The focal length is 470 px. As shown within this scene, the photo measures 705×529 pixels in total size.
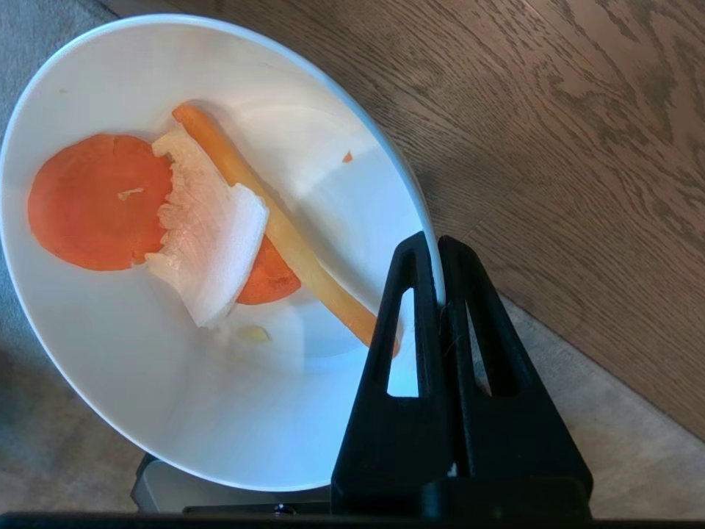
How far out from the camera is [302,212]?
0.151 meters

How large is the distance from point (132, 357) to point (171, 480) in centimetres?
54.7

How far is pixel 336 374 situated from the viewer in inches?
6.38

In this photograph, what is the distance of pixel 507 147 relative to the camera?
527 millimetres

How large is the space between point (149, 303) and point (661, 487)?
985mm

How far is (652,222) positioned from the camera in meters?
0.542

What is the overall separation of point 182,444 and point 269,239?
0.222 ft

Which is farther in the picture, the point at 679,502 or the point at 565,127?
the point at 679,502

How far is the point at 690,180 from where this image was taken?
50.7 centimetres

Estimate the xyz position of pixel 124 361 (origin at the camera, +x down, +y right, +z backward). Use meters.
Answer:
(0.031, -0.071, -0.156)

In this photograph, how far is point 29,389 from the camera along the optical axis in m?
0.946

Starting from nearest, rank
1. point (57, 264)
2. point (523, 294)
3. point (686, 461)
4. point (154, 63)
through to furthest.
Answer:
point (154, 63) < point (57, 264) < point (523, 294) < point (686, 461)

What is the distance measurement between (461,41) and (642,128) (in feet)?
0.726

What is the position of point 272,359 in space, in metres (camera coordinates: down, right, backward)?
(0.033, -0.028, -0.170)

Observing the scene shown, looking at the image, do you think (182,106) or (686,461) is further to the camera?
(686,461)

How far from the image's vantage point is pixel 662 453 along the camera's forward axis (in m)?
0.758

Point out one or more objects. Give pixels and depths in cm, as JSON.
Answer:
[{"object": "scraps", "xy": [168, 221], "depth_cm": 15.9}, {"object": "dish", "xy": [145, 397], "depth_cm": 15.4}]

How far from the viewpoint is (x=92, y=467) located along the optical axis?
1076mm
